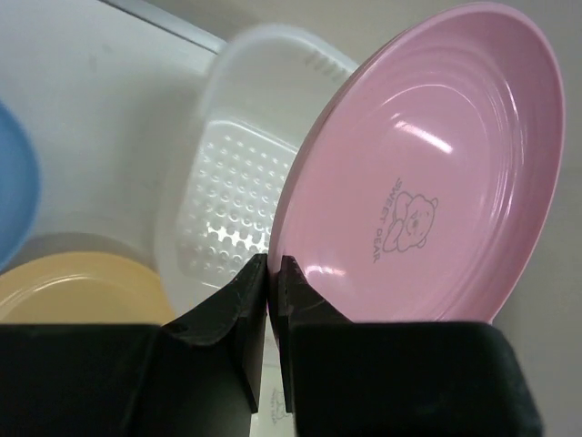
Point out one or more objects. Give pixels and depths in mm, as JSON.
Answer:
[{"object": "pink plate", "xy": [426, 181], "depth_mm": 195}]

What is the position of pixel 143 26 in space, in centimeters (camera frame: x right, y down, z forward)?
(-15.9, -20.8, 37.3)

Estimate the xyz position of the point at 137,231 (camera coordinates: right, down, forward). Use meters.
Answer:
(-0.159, 0.008, 0.361)

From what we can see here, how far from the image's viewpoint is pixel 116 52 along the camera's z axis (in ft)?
1.174

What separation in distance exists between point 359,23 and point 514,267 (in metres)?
0.303

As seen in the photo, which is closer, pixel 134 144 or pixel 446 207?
pixel 446 207

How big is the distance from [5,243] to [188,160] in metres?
0.180

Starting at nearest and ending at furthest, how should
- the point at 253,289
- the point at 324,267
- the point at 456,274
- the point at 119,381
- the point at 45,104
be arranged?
1. the point at 119,381
2. the point at 253,289
3. the point at 324,267
4. the point at 456,274
5. the point at 45,104

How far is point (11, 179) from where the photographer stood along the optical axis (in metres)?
0.300

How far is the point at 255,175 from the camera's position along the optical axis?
0.437 metres

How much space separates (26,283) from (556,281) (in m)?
0.866

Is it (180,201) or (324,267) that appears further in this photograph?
(180,201)

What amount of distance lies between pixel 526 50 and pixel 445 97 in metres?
0.049

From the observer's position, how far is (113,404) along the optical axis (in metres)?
0.029

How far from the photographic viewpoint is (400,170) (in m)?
0.182

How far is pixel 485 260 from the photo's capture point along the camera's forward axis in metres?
0.243

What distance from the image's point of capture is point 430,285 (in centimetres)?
22.5

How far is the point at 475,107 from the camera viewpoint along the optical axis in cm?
19.9
